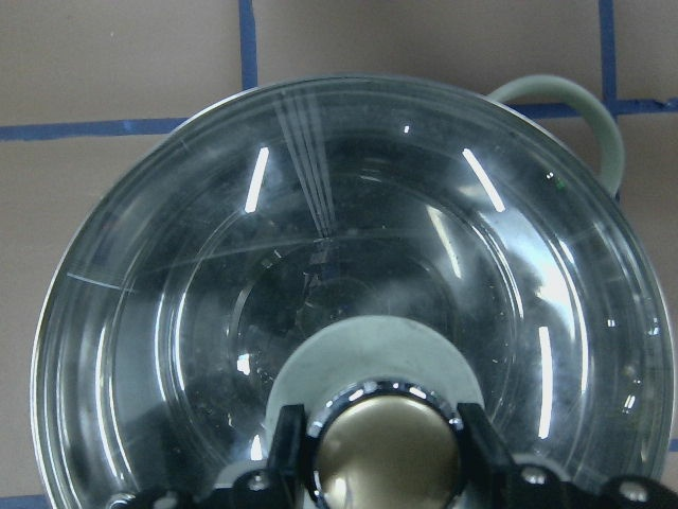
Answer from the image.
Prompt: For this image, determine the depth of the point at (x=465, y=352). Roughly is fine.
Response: It's roughly 22 cm from the lens.

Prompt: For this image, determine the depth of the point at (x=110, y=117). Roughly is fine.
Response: It's roughly 31 cm from the lens.

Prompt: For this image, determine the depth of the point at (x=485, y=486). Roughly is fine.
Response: It's roughly 12 cm from the lens.

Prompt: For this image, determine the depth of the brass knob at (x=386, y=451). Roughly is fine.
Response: It's roughly 13 cm from the lens.

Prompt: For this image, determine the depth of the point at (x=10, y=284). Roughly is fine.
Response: It's roughly 31 cm from the lens.

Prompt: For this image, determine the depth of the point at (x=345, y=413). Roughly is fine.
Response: It's roughly 13 cm from the lens.

